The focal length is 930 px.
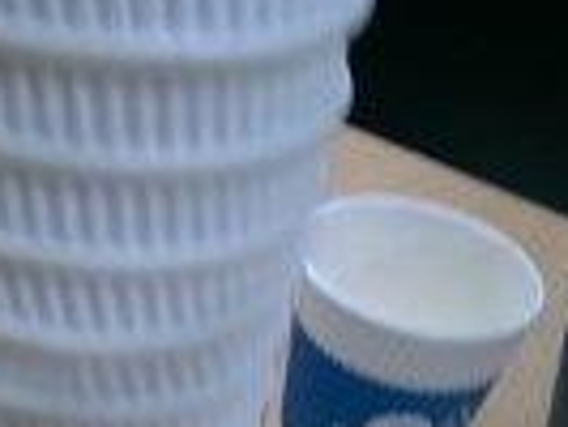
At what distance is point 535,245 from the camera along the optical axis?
53.8 cm

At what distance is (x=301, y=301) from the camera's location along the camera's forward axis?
301 millimetres

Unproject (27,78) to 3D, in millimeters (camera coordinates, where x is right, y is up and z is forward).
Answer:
(-31, 16, 110)

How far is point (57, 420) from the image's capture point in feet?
0.46

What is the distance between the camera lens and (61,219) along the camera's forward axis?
0.12 meters

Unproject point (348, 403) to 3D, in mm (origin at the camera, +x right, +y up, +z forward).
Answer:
(20, -62, 302)

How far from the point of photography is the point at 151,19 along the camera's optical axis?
0.11 metres

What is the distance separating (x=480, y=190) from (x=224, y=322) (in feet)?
1.51

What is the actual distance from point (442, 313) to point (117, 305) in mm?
223

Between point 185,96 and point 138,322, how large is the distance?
0.04m

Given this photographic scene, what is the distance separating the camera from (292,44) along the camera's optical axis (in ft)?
0.39

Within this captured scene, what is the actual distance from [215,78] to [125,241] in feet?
0.09

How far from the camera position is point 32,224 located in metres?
0.12

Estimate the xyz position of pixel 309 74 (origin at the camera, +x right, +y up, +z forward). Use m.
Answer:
(0.003, 0.018, 0.127)

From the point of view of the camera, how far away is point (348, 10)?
128 mm

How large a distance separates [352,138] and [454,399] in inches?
13.30

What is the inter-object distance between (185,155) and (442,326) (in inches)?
9.29

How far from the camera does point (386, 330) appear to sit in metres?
0.28
